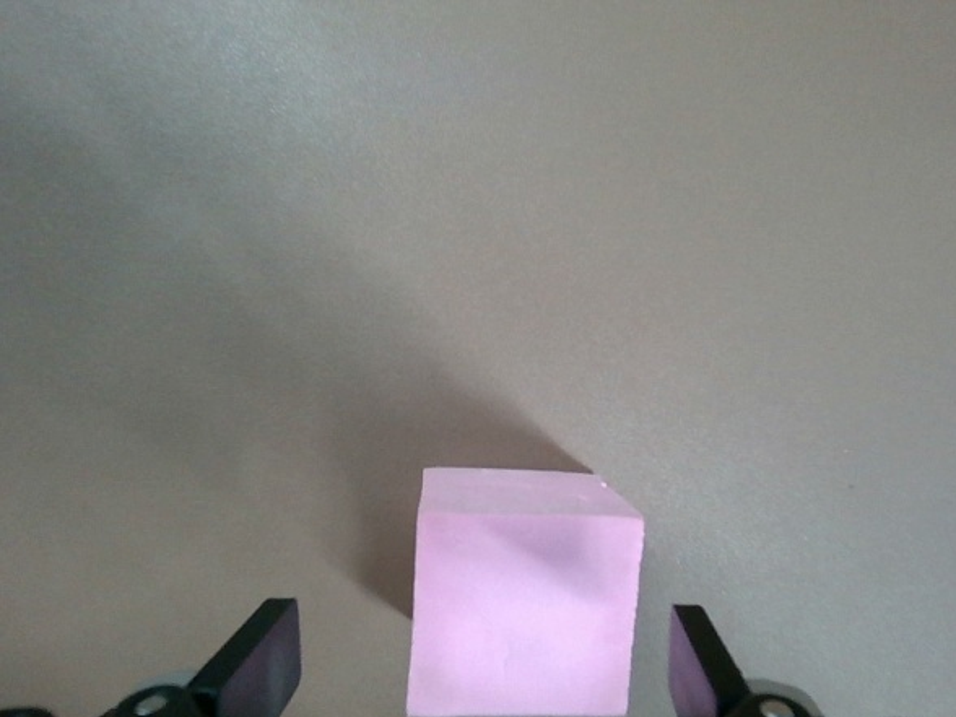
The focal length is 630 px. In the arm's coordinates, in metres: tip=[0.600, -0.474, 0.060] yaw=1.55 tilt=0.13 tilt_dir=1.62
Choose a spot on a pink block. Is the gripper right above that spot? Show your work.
Pink block: pixel (529, 556)
Where the gripper would land: (485, 629)
Offset right in the picture ≈ 0.013 m
Offset up in the picture ≈ 0.019 m
Picture right, in the arm's axes = (cos(yaw), sin(yaw)) = (cos(1.55), sin(1.55)) = (0.021, 1.000)
Picture up, in the arm's axes = (-sin(yaw), cos(yaw)) = (-1.000, 0.021)
Move = offset right × picture right + offset up × picture up = 0.013 × (0.021, 1.000) + 0.019 × (-1.000, 0.021) = (-0.019, 0.013) m
Goal = tip + move = (0.600, -0.474) + (-0.019, 0.013) = (0.581, -0.461) m
Length of the move = √((-0.019)² + 0.013²) = 0.023 m
Lined up (within 0.02 m)? 0.023 ≥ 0.02, so no
